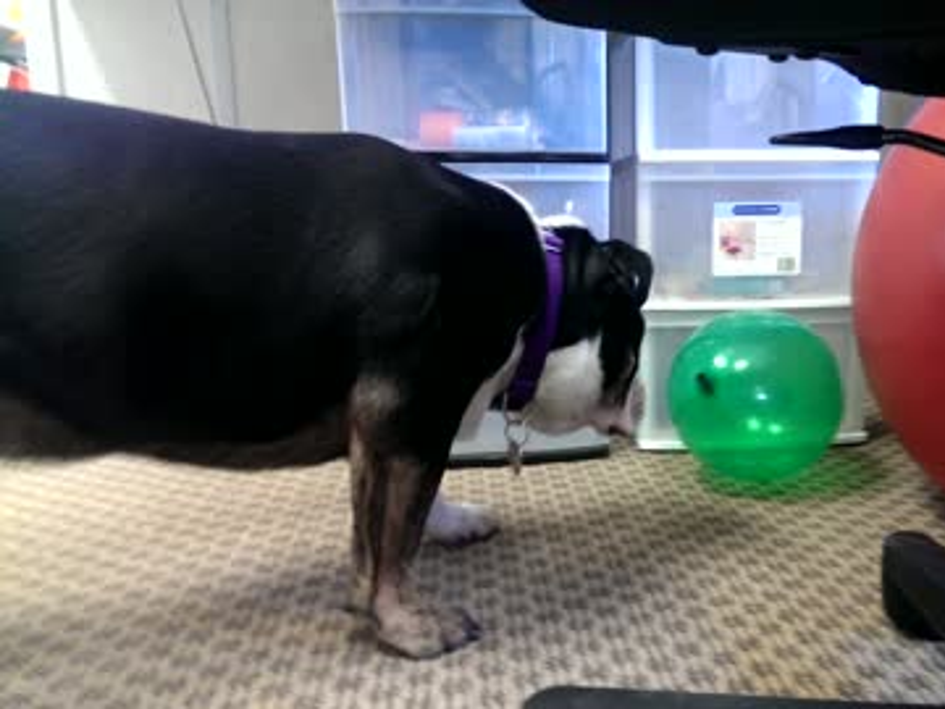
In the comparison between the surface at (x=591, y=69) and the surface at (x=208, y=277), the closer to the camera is the surface at (x=208, y=277).
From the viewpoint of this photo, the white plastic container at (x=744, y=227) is 2.4 m away.
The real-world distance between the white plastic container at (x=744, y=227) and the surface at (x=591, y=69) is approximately 0.4 m.
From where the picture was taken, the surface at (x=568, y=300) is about 1.8 m away.
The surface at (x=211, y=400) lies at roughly 1.6 m from the camera.
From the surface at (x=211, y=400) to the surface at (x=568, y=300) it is 0.5 m.
